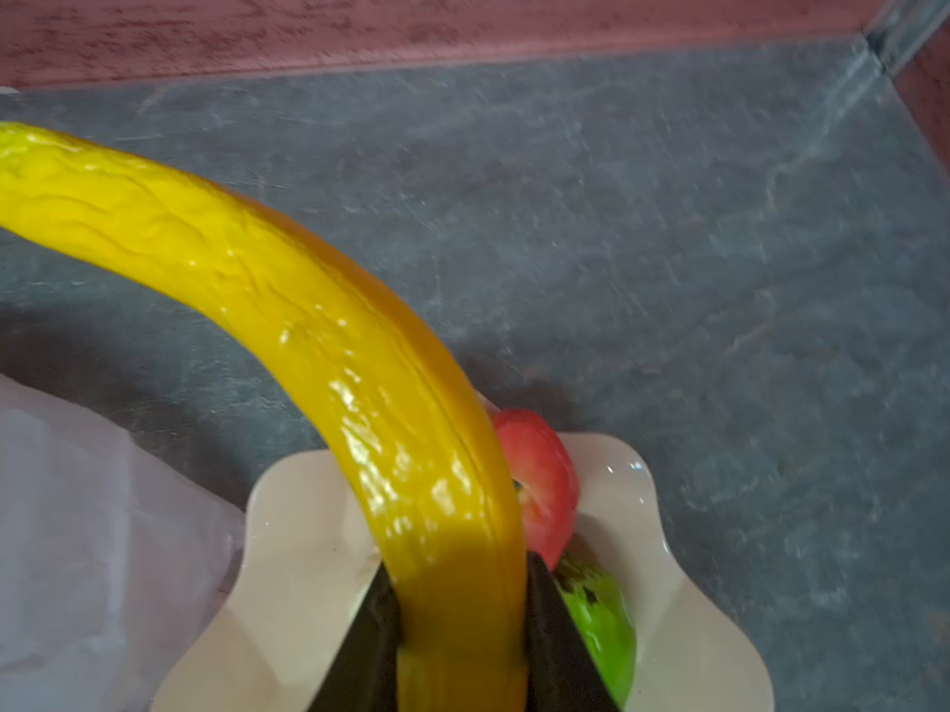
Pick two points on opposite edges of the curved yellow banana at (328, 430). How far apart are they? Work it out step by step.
Physical size ≈ 13.1 cm
Edges: (80, 139), (524, 659)
Size in the image = sqrt((524 - 80)^2 + (659 - 139)^2) = 684 px
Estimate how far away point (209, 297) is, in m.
0.09
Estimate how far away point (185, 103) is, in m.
0.43
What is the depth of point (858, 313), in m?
0.32
